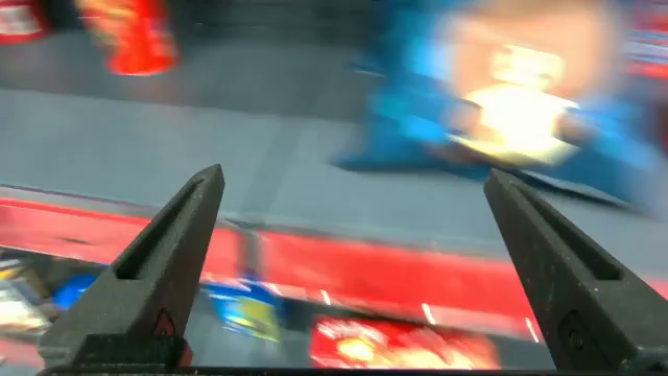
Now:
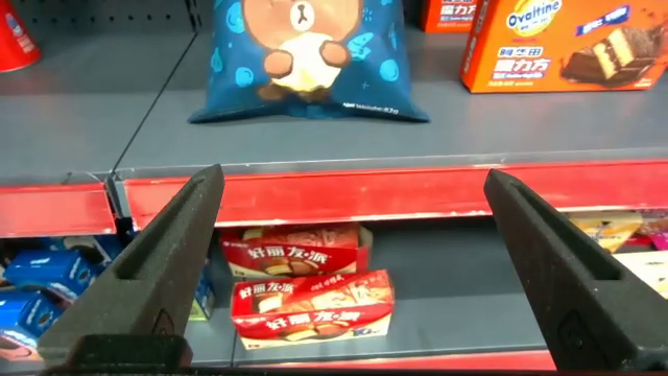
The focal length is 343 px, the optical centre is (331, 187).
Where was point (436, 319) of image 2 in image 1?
out of view
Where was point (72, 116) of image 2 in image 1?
[205, 134]
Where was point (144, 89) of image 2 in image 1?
[281, 111]
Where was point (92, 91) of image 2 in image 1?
[225, 104]
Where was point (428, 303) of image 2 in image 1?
out of view
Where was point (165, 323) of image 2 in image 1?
on the gripper
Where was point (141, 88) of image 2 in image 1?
[276, 108]
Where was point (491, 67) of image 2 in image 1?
out of view
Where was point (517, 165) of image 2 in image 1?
out of view
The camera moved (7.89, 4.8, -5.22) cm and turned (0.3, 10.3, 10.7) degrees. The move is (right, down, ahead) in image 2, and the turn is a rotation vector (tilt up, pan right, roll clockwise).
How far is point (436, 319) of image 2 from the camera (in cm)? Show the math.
Same point in image 1: out of view, so can't triangulate
Depth ~ 60.3 cm
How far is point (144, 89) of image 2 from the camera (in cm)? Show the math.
Same point in image 1: (281, 111)
Lens distortion: small
Without the rotation = (281, 111) rotated by (-0.3, -10.3, -10.7) degrees = (202, 126)
Parallax in x = 202 - 144 = 58 px
Pixels from centre = 202 - 331 = -129 px
Depth = (focal length * move right - pixels from centre * move ahead) / parallax = (343 * 7.89 - (-129) * (-5.22)) / 58 = (2706.27 - 673.38) / 58 = 2032.89 / 58 = 35.0 cm
